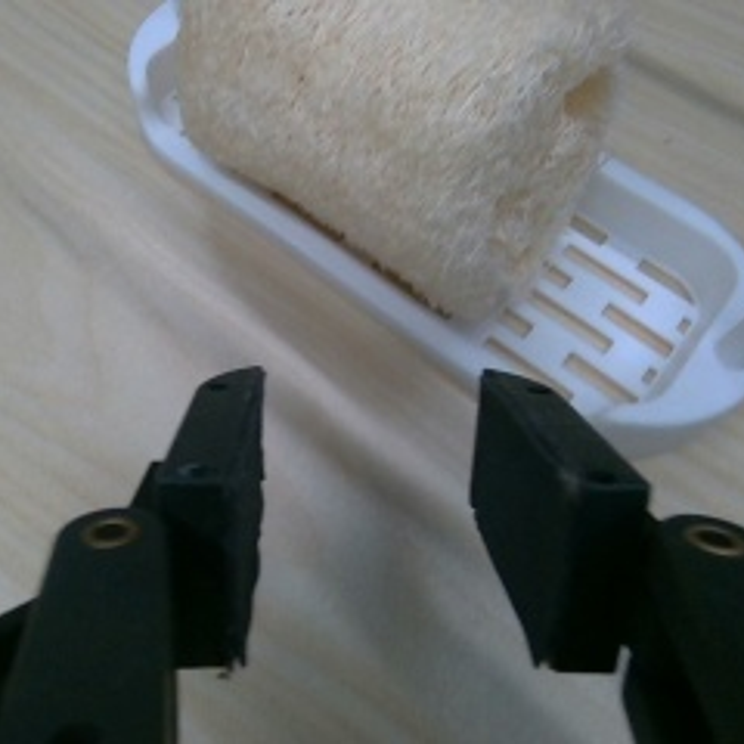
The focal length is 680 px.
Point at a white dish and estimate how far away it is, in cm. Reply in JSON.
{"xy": [640, 333], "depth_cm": 15.3}
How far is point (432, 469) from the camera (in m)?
0.138
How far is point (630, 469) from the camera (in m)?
0.072
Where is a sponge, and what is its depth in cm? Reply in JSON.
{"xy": [392, 131], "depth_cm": 11.2}
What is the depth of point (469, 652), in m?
0.123
